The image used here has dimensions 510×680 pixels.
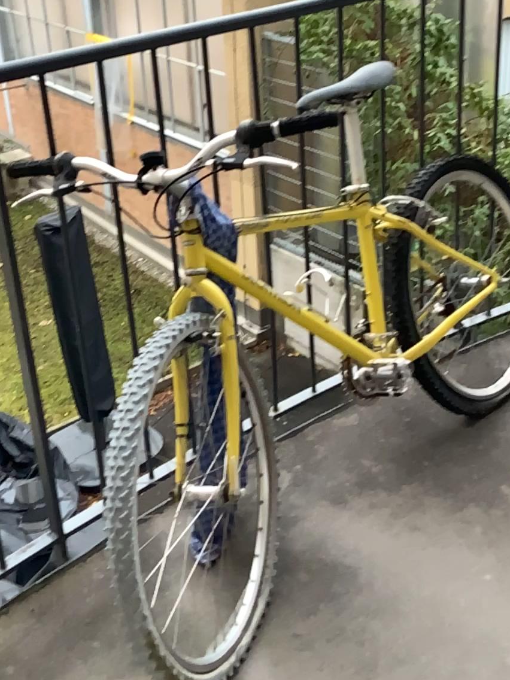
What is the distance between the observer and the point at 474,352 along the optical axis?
2514 mm

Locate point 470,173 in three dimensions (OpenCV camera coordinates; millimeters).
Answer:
(547, -422, 2411)

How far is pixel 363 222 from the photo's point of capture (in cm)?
209

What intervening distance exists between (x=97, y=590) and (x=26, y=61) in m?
1.02

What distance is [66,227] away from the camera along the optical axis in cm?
171

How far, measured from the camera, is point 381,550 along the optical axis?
1.98 metres

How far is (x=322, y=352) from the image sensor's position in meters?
2.31

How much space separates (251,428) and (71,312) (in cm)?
43

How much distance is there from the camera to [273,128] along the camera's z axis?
1.55m

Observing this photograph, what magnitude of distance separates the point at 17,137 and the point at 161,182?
0.27m

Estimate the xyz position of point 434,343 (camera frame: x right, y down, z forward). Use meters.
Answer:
(0.40, 0.01, 2.16)

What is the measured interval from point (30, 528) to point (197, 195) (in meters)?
0.76

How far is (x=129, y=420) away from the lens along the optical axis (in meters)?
1.46

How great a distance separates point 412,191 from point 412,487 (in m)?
0.70

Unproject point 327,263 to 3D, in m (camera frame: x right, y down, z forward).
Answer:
(0.17, -0.18, 2.26)

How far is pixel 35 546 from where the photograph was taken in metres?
1.92

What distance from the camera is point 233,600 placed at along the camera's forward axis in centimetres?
177

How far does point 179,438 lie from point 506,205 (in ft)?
3.82
